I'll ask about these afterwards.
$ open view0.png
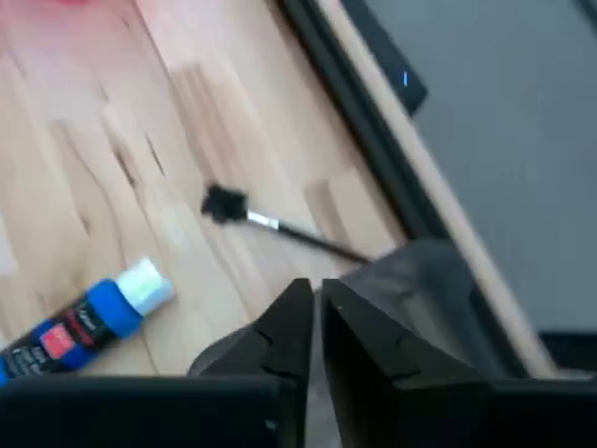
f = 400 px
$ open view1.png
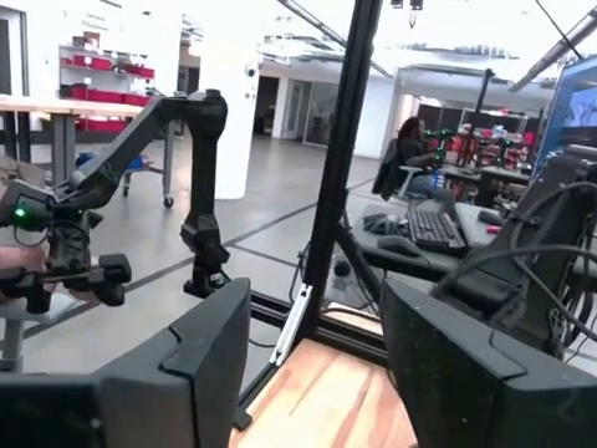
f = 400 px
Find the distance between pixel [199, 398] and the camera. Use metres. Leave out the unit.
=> 0.062
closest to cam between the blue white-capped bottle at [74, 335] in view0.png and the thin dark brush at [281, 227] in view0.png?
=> blue white-capped bottle
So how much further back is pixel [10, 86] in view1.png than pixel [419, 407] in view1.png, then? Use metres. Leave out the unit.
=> 4.538
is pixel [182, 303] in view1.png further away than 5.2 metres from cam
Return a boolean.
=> false
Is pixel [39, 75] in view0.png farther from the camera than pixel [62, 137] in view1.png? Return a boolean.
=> false
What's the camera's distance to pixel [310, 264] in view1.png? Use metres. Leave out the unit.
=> 0.746
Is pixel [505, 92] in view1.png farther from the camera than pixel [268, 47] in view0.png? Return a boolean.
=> true
